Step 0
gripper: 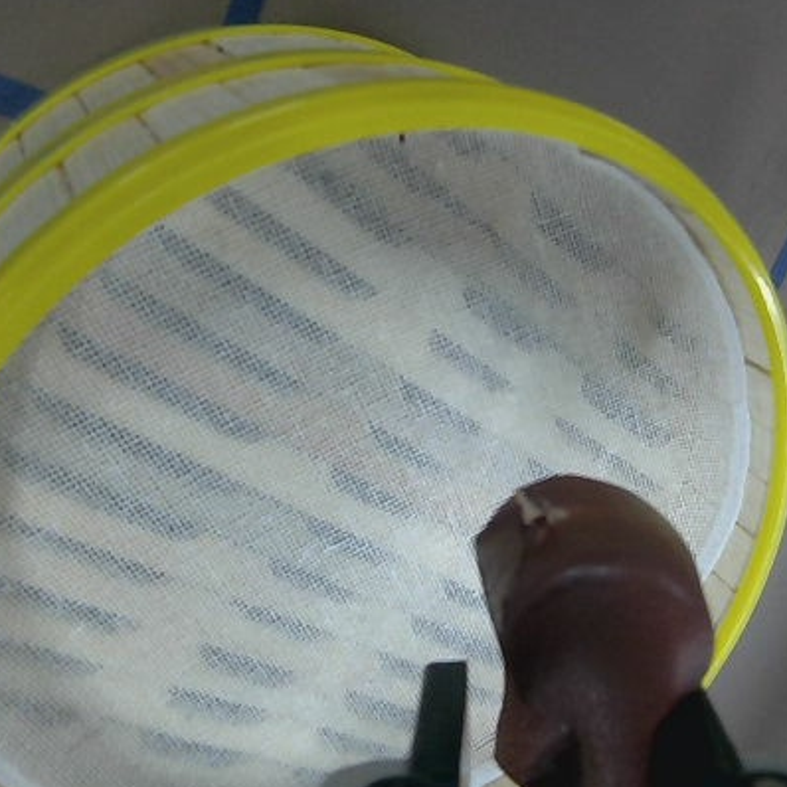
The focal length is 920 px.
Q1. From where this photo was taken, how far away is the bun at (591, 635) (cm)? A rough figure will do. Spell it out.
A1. Fifteen centimetres.

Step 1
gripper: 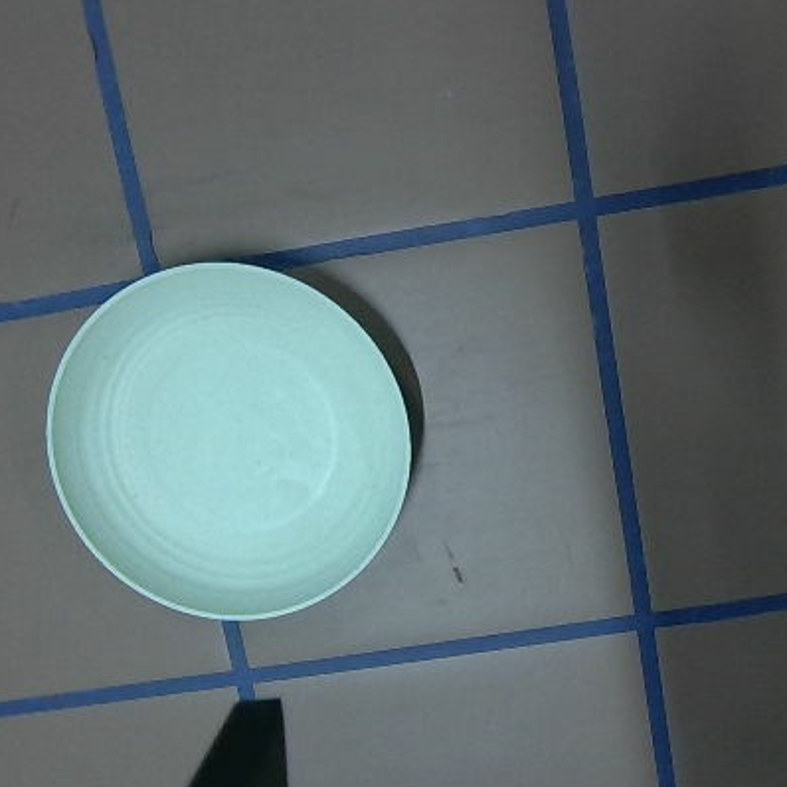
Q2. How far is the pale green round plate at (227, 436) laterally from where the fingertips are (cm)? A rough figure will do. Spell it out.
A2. Left sixteen centimetres.

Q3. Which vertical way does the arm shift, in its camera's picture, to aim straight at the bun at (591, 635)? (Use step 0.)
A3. Up.

